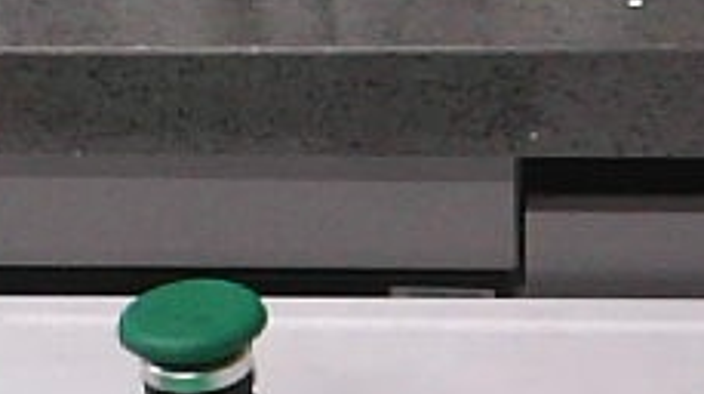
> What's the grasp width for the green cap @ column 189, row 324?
Approximately 3.7 cm.
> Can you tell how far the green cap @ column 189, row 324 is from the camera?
Approximately 38.8 cm.
